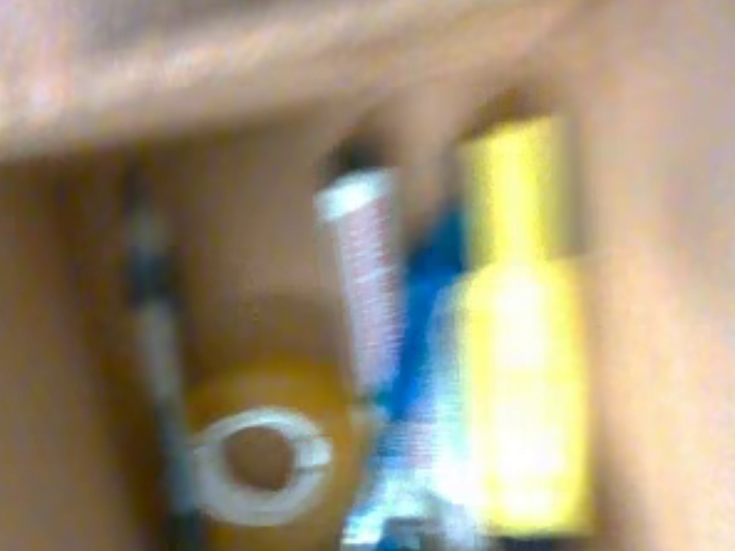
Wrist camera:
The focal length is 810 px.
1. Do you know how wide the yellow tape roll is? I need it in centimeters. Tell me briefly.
Around 4.7 centimeters across.
